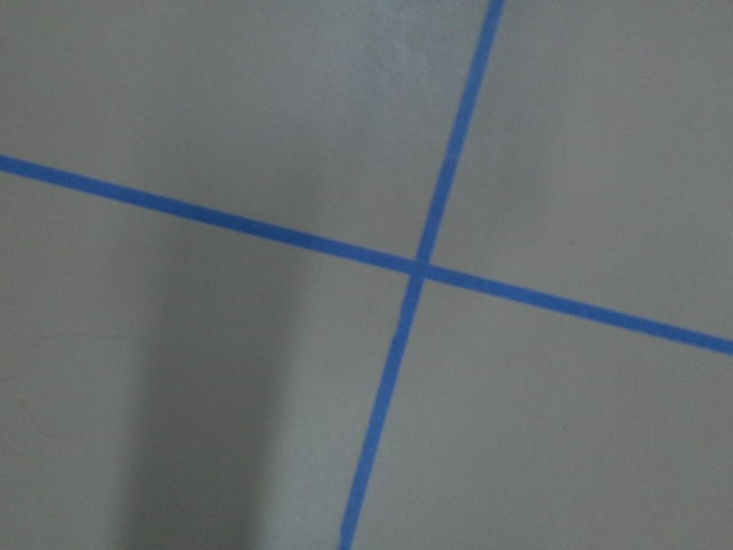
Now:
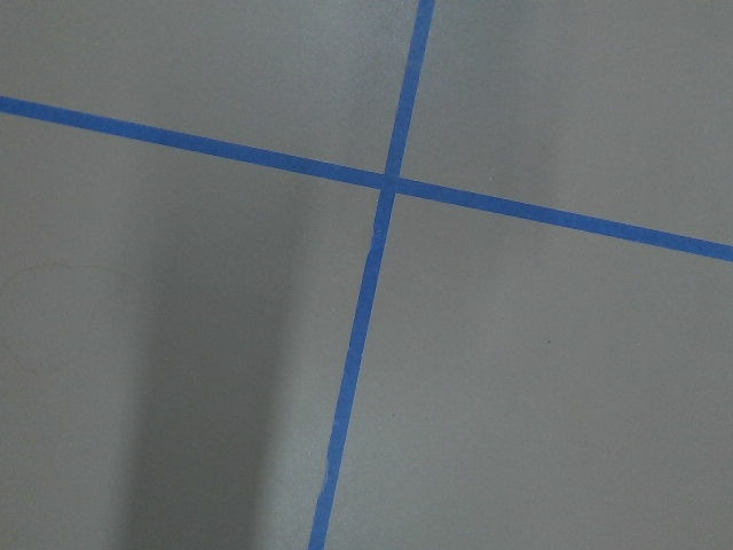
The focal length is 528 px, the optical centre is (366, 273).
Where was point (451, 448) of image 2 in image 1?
out of view
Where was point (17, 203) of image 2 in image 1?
[82, 305]
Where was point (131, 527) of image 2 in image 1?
out of view
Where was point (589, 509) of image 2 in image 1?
out of view
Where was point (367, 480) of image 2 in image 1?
out of view
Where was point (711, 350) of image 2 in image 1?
out of view
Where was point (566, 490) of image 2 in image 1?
out of view
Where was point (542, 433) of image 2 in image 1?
out of view
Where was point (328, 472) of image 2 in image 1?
out of view
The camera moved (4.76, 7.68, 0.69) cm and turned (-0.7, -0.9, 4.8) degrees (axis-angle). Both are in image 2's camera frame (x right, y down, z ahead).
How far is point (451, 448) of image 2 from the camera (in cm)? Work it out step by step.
Same point in image 1: out of view, so can't triangulate
Depth by eye ≈ 34.9 cm
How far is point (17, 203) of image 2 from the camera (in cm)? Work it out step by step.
Same point in image 1: (82, 305)
Lens distortion: small
Without the rotation = (82, 305) rotated by (0.7, 0.9, -4.8) degrees = (96, 321)
Parallax in y = 321 - 203 = 118 px
Pixels from centre = 321 - 273 = 48 px
Depth = (focal length * move down - pixels from centre * move ahead) / parallax = (528 * 7.68 - 48 * 0.69) / 118 = (4055.04 - 33.12) / 118 = 4021.92 / 118 = 34.1 cm
